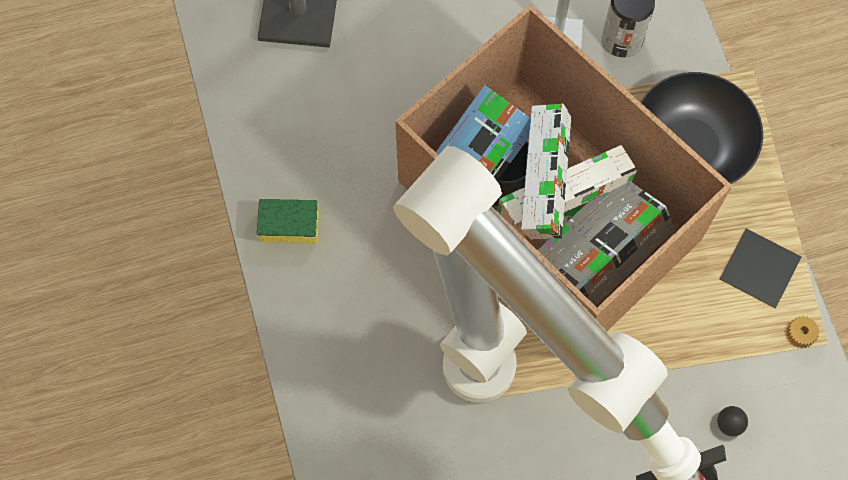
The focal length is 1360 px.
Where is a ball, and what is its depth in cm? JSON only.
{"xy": [732, 421], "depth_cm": 189.2}
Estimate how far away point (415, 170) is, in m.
1.941
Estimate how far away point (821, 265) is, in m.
2.733
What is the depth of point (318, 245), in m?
2.023
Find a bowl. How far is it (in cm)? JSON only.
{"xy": [710, 120], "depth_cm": 208.2}
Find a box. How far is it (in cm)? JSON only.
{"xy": [490, 132], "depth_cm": 187.7}
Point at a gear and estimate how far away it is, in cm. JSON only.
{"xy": [804, 326], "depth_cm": 195.9}
